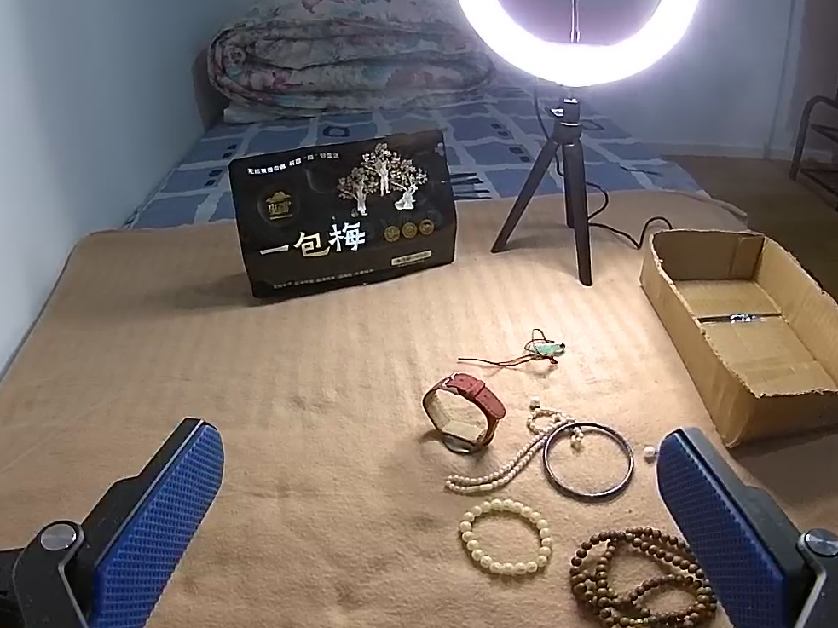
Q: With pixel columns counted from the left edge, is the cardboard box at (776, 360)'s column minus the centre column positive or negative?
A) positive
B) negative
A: A)
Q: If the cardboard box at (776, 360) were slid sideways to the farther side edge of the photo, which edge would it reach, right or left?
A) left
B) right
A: A)
